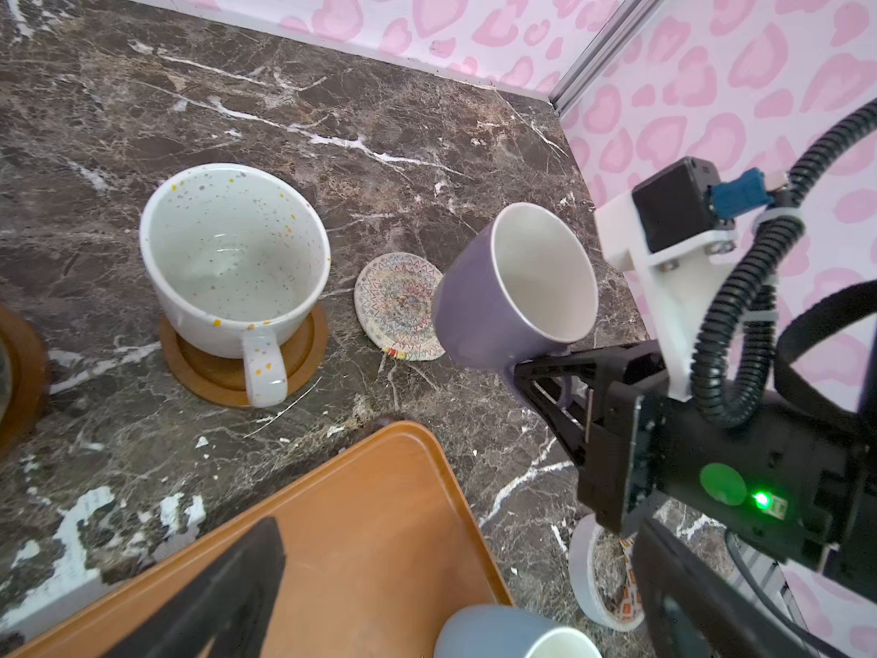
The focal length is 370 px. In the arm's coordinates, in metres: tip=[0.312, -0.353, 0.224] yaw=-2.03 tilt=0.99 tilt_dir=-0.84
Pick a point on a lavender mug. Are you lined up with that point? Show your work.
Lavender mug: at (483, 307)
Going straight down, the gripper lands at: (300, 521)
Offset right in the picture ~ 0.060 m
Offset up in the picture ~ 0.107 m
Picture right, in the arm's axes = (cos(yaw), sin(yaw)) = (cos(-2.03), sin(-2.03)) = (-0.443, -0.896)
Picture up, in the arm's axes = (-sin(yaw), cos(yaw)) = (0.896, -0.443)
Move = offset right * picture right + offset up * picture up = 0.060 * (-0.443, -0.896) + 0.107 * (0.896, -0.443) = (0.069, -0.101) m
Goal = tip + move = (0.312, -0.353) + (0.069, -0.101) = (0.381, -0.454) m
Distance to move = sqrt(0.069**2 + (-0.101)**2) = 0.122 m
Lined up (within 0.02 m)? 0.122 >= 0.02, so no
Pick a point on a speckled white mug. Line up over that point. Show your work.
Speckled white mug: at (233, 267)
Going straight down, the gripper lands at: (300, 521)
Offset right in the picture ~ -0.076 m
Offset up in the picture ~ 0.162 m
Picture right, in the arm's axes = (cos(yaw), sin(yaw)) = (cos(-2.03), sin(-2.03)) = (-0.443, -0.896)
Picture up, in the arm's axes = (-sin(yaw), cos(yaw)) = (0.896, -0.443)
Move = offset right * picture right + offset up * picture up = -0.076 * (-0.443, -0.896) + 0.162 * (0.896, -0.443) = (0.179, -0.004) m
Goal = tip + move = (0.312, -0.353) + (0.179, -0.004) = (0.491, -0.357) m
Distance to move = sqrt(0.179**2 + (-0.004)**2) = 0.179 m
Lined up to begin with (within 0.02 m)? 0.179 >= 0.02, so no
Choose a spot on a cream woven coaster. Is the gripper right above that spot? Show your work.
Cream woven coaster: at (392, 302)
Going straight down, the gripper lands at: (300, 521)
Offset right in the picture ~ 0.054 m
Offset up in the picture ~ 0.171 m
Picture right, in the arm's axes = (cos(yaw), sin(yaw)) = (cos(-2.03), sin(-2.03)) = (-0.443, -0.896)
Picture up, in the arm's axes = (-sin(yaw), cos(yaw)) = (0.896, -0.443)
Move = offset right * picture right + offset up * picture up = 0.054 * (-0.443, -0.896) + 0.171 * (0.896, -0.443) = (0.129, -0.124) m
Goal = tip + move = (0.312, -0.353) + (0.129, -0.124) = (0.441, -0.477) m
Distance to move = sqrt(0.129**2 + (-0.124)**2) = 0.179 m
Lined up (within 0.02 m)? 0.179 >= 0.02, so no
